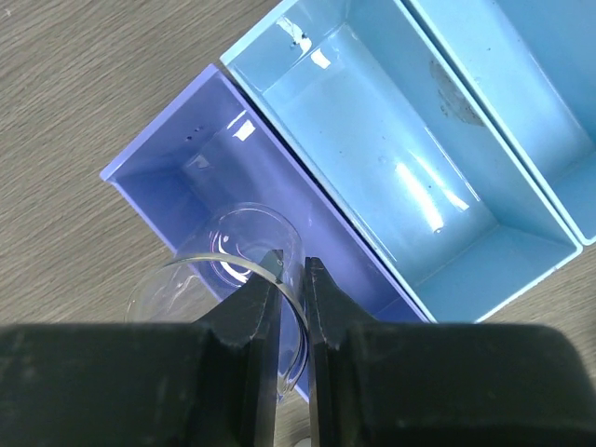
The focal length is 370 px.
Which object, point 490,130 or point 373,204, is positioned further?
point 373,204

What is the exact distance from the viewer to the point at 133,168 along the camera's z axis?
175mm

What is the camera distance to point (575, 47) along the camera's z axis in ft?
0.62

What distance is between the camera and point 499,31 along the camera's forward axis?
212 mm

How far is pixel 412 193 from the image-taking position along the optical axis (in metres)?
0.23

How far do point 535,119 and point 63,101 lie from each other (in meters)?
0.30

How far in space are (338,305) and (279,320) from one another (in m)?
0.03

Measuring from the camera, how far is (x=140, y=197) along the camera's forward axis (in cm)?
17.6

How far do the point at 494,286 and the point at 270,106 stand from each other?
16.2 cm

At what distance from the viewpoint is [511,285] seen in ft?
0.56

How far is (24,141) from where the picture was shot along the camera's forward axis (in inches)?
9.67

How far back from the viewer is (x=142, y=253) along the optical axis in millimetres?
252

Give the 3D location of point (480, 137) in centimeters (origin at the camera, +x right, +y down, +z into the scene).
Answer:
(8.7, -4.1, 17.4)

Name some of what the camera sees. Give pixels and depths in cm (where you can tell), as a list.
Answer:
- tiny clear beaker (228, 270)
- blue three-compartment tray (391, 200): 23.1 cm

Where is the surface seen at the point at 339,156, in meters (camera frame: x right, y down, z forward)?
(0.025, -0.041, 0.229)

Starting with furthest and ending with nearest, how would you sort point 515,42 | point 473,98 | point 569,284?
point 569,284 > point 515,42 > point 473,98

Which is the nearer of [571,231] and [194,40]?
[571,231]

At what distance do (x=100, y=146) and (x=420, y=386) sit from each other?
0.869ft
